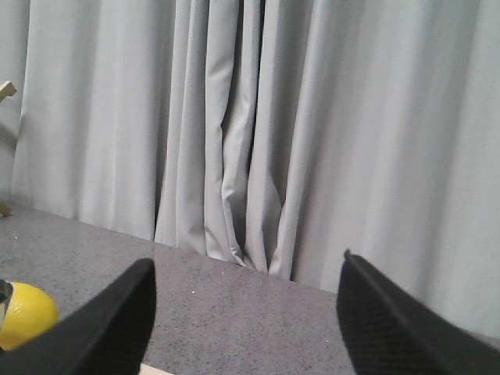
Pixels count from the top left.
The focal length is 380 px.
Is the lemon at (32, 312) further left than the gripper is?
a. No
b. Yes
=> b. Yes
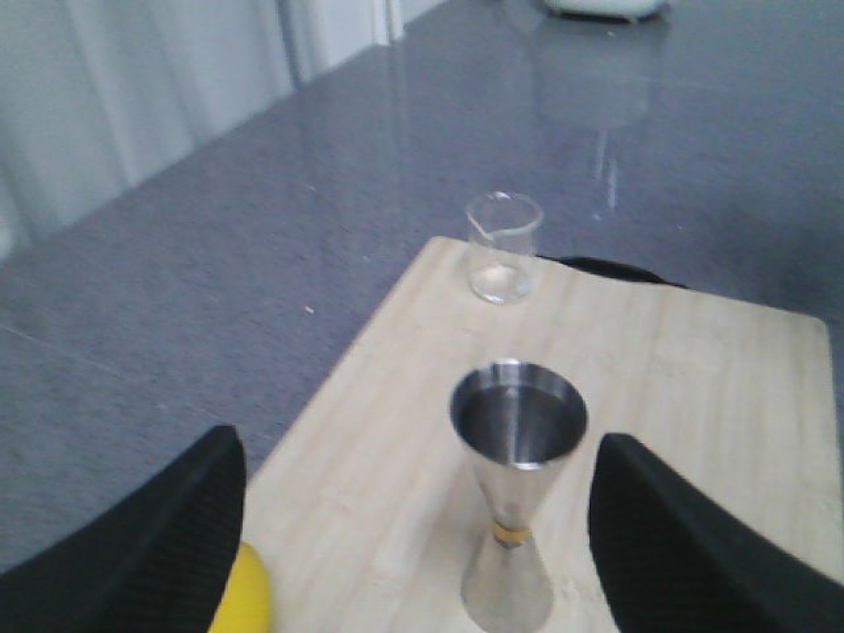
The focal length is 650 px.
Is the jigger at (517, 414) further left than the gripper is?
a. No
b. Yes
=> a. No
